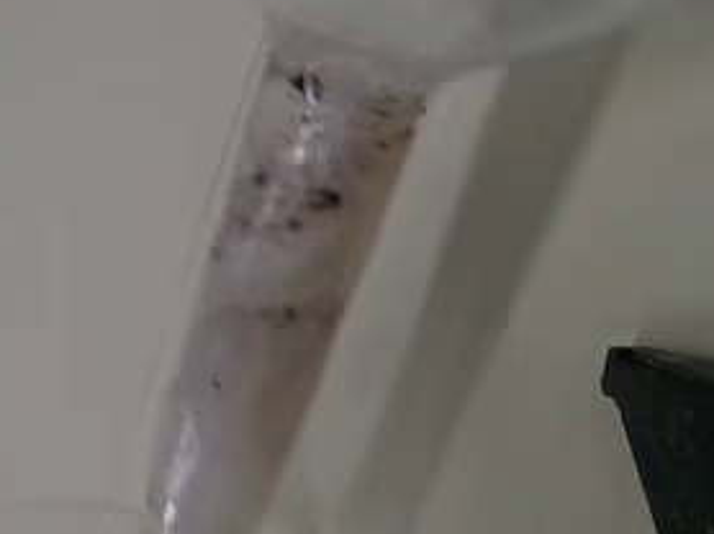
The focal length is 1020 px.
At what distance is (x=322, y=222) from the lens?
0.353 feet

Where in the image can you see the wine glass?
(337, 188)

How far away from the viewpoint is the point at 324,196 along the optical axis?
0.11m

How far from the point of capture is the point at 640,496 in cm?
11.3

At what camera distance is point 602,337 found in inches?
4.76

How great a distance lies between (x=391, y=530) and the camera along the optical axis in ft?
0.49

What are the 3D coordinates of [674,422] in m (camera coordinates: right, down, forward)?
(0.028, 0.014, 0.096)

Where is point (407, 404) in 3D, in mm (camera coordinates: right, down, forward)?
(7, 20, 149)

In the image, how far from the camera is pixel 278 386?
120mm

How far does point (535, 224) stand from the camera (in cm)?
13.0

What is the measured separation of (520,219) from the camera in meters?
0.13
